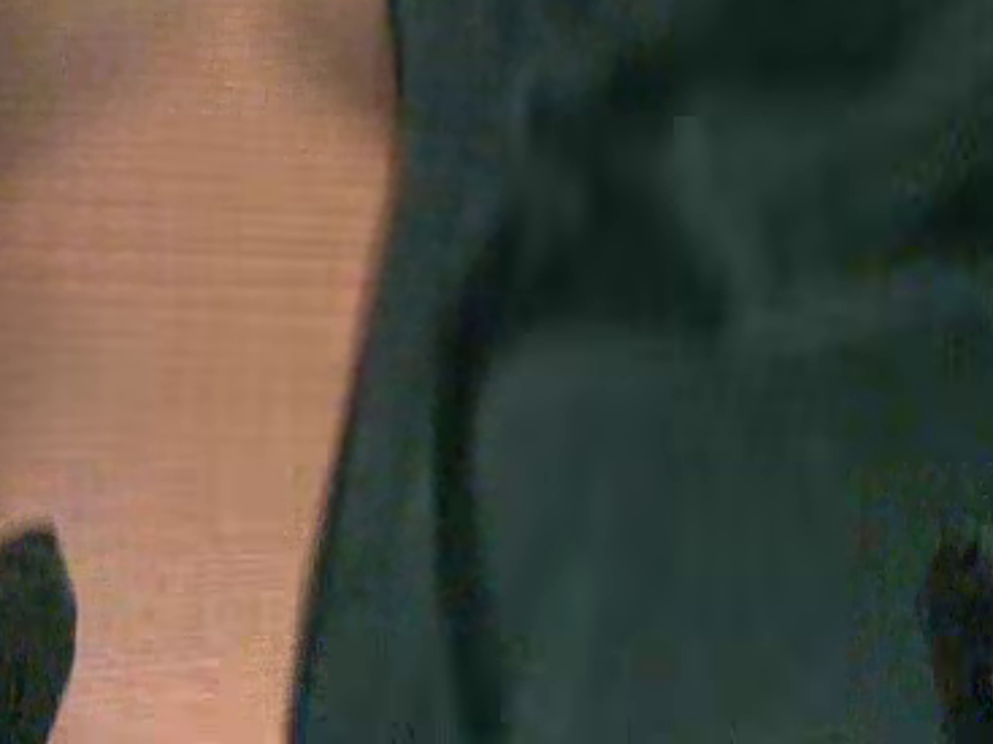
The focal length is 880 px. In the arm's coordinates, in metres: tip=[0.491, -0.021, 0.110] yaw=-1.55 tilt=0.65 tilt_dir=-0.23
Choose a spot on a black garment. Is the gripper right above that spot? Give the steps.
Black garment: pixel (875, 252)
Going straight down, the gripper lands at: (405, 480)
Offset right in the picture ~ 0.129 m
Offset up in the picture ~ 0.061 m
Picture right, in the arm's axes = (cos(yaw), sin(yaw)) = (cos(-1.55), sin(-1.55)) = (0.021, -1.000)
Picture up, in the arm's axes = (-sin(yaw), cos(yaw)) = (1.000, 0.021)
Move = offset right * picture right + offset up * picture up = 0.129 * (0.021, -1.000) + 0.061 * (1.000, 0.021) = (0.064, -0.128) m
Target = tip + move = (0.491, -0.021) + (0.064, -0.128) = (0.555, -0.149) m
Length of the move = sqrt(0.064**2 + (-0.128)**2) = 0.143 m
Lined up (within 0.02 m)? 0.143 >= 0.02, so no
